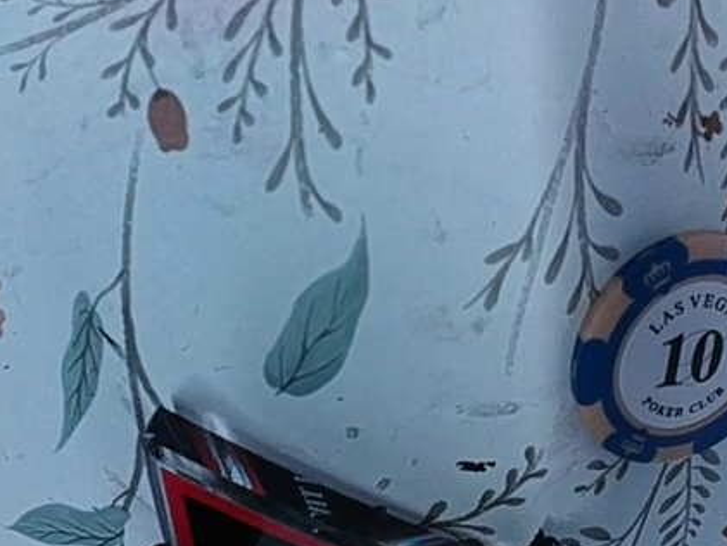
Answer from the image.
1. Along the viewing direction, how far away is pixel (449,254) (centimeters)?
Measured from the camera, pixel (449,254) is 7.8 centimeters away.
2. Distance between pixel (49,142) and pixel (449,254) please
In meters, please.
Pixel (49,142) and pixel (449,254) are 0.058 meters apart.
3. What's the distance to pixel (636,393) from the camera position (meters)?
The camera sees pixel (636,393) at a depth of 0.084 meters.
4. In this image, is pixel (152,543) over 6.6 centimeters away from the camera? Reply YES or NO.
YES
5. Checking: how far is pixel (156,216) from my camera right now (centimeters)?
The camera is separated from pixel (156,216) by 7.6 centimeters.
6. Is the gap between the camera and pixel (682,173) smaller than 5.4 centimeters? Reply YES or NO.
NO
